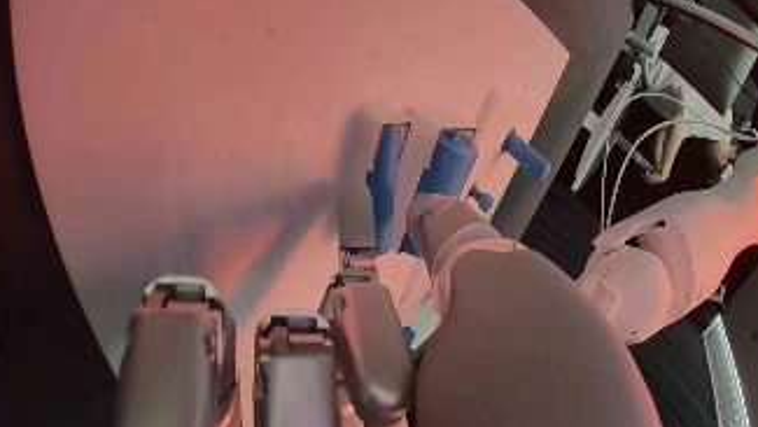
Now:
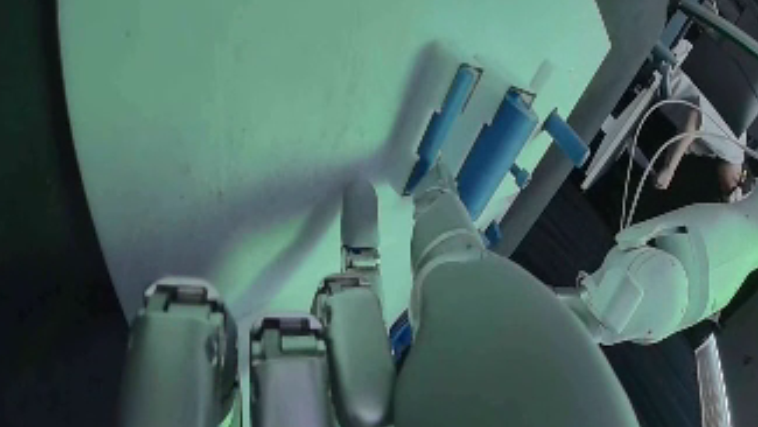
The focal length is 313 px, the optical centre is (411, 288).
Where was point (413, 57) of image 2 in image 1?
[342, 127]
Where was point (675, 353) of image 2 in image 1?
[681, 340]
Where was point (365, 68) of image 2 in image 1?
[295, 151]
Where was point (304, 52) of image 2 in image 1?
[237, 154]
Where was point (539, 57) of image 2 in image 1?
[484, 87]
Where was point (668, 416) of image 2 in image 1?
[678, 404]
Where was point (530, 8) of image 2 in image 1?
[461, 48]
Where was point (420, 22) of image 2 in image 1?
[342, 97]
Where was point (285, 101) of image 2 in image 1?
[228, 195]
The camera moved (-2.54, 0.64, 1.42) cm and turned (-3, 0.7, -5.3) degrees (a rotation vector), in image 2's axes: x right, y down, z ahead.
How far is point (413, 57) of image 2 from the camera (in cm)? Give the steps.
In image 1: (342, 127)
Lens distortion: too large to triangulate
Depth by eye ≈ 10.3 cm
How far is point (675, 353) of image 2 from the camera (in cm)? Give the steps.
In image 1: (681, 340)
Lens distortion: too large to triangulate
Depth by eye ≈ 200.3 cm
